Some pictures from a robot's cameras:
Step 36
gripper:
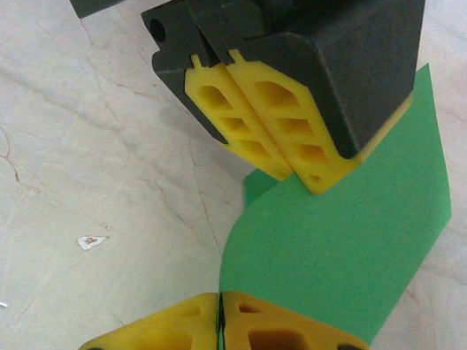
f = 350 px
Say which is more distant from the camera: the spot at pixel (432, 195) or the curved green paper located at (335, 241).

The spot at pixel (432, 195).

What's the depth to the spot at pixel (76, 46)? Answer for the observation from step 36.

17.3 centimetres.

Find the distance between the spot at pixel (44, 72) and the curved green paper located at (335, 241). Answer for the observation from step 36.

15.1 centimetres.

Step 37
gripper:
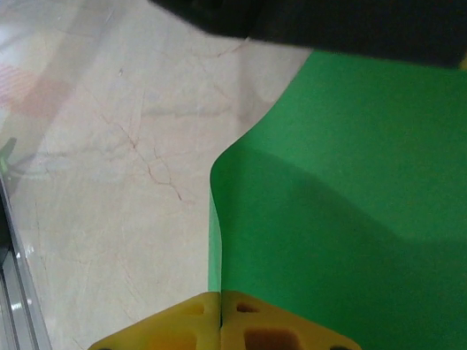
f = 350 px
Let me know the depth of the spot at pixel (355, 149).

11.1 centimetres.

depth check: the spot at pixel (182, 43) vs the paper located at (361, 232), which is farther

The spot at pixel (182, 43).

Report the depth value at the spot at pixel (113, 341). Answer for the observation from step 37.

6.5 centimetres.

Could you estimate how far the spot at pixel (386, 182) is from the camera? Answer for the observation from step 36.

17.3 centimetres.

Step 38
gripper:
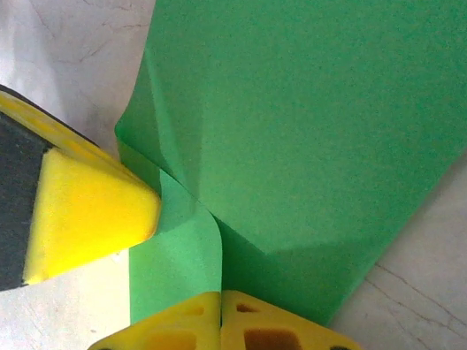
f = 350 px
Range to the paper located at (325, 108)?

8.1 centimetres.

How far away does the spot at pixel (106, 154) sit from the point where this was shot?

11.8 centimetres.

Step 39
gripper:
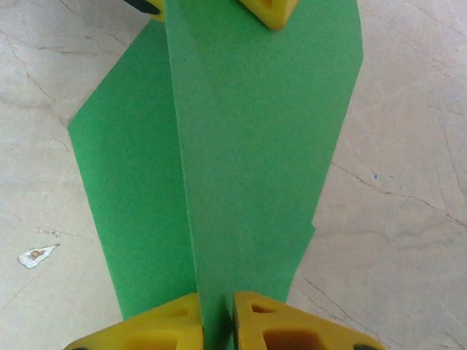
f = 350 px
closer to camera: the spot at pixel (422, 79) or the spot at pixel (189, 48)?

The spot at pixel (189, 48).

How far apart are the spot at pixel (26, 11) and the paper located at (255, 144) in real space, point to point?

10.9 centimetres.

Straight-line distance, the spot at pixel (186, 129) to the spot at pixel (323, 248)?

6.7 centimetres.

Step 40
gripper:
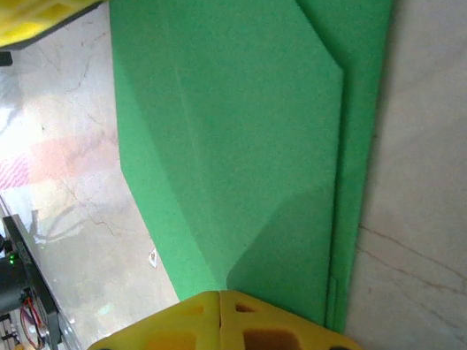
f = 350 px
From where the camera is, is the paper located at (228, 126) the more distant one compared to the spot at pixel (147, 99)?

No.

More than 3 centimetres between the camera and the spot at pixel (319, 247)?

Yes.

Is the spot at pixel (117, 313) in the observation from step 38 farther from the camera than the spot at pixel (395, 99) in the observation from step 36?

Yes.

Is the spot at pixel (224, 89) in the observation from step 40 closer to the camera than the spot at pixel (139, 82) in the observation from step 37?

Yes.

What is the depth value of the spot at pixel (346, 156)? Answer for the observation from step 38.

7.8 centimetres.

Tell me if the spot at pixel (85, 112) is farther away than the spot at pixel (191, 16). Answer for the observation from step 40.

Yes.

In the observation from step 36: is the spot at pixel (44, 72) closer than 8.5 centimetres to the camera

No.

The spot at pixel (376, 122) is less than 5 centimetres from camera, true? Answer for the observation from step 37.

No.

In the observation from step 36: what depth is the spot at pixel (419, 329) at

17.6 centimetres.

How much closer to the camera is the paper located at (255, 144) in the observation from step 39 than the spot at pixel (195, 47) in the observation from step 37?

4.9 centimetres.

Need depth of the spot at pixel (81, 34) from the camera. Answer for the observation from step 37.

26.1 centimetres.

